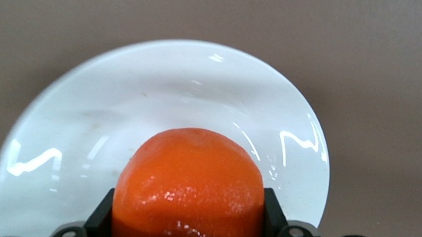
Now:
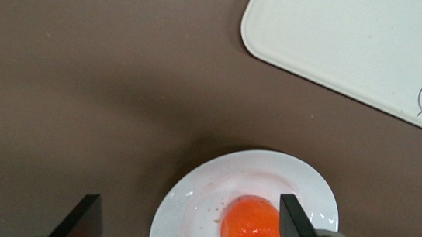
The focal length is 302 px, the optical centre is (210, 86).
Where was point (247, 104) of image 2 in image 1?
out of view
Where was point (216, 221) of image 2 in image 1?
hidden
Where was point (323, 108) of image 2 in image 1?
out of view
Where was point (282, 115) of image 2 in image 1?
out of view
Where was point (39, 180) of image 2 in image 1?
out of view
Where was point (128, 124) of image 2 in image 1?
out of view
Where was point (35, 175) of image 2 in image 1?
out of view
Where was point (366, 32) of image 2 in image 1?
out of view
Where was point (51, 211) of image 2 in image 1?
out of view
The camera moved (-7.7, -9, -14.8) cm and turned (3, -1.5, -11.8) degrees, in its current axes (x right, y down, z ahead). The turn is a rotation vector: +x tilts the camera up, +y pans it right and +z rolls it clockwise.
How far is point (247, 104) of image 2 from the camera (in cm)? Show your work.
Match in image 1: out of view, so can't triangulate
Estimated depth ≈ 34.4 cm
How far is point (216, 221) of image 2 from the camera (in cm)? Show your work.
Match in image 1: hidden, so can't triangulate
Estimated depth ≈ 36.9 cm
